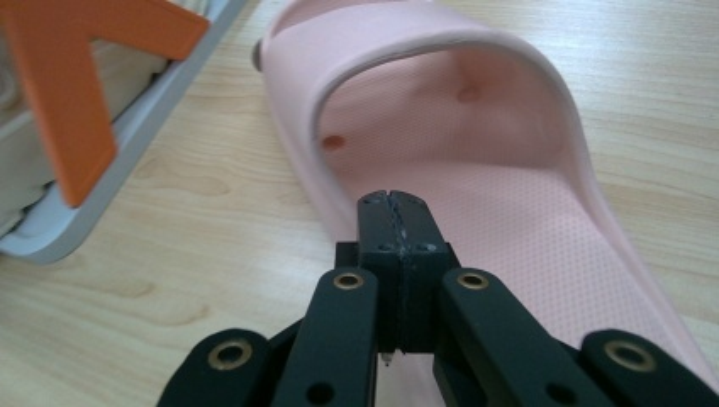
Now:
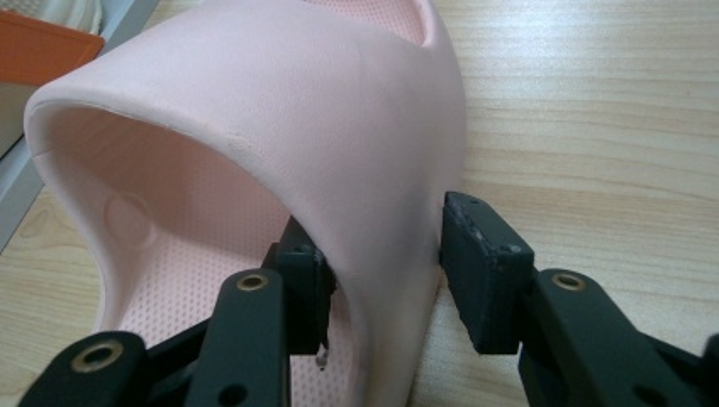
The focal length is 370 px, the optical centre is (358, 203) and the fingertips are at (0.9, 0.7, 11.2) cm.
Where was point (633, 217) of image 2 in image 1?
[654, 209]
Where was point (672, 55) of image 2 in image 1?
[701, 83]
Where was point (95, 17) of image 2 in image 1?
[202, 3]
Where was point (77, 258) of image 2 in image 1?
[183, 198]
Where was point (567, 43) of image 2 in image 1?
[612, 65]
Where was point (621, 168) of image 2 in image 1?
[648, 170]
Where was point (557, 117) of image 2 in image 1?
[597, 125]
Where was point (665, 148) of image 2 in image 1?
[687, 157]
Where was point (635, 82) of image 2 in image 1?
[667, 102]
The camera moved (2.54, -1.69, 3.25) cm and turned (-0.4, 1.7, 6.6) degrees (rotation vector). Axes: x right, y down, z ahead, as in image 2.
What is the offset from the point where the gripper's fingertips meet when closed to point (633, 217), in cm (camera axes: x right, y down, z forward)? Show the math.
Match in image 1: (654, 209)
Lens distortion: small
Without the rotation = (654, 209) rotated by (0.4, -1.7, -6.6) degrees = (635, 174)
Parallax in y = 174 − 217 = -43 px
Pixels from centre = 174 − 203 = -29 px
Depth = (focal length × move down − pixels from centre × move ahead) / parallax = (370 × (-1.69) − (-29) × 3.25) / (-43) = (-625.3 − (-94.25)) / (-43) = -531.05 / (-43) = 12.3 cm
Right of the camera = (x − centre x) × depth / focal length = (633 − 358) × 12.3 / 370 = 9.1 cm
Down from the camera = (y − centre y) × depth / focal length = (217 − 203) × 12.3 / 370 = 0.5 cm
Offset = (right, down, depth) − fingertips = (9.1, 0.5, 12.3) − (0.9, 0.7, 11.2) = (8.2, -0.2, 1.1) cm
Would closing now pinch that exact spot? no
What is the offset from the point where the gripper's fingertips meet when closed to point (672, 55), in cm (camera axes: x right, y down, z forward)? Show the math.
Match in image 1: (701, 83)
Lens distortion: small
Without the rotation = (701, 83) rotated by (0.4, -1.7, -6.6) degrees = (666, 46)
Parallax in y = 46 − 55 = -9 px, too small to triangulate
Estimated depth ≈ 14.2 cm
Right of the camera ≈ 12.2 cm
Down from the camera ≈ -5.7 cm
Offset = (right, down, depth) − fingertips = (12.2, -5.7, 14.2) − (0.9, 0.7, 11.2) = (11.3, -6.4, 3.0) cm
Would closing now pinch that exact spot? no
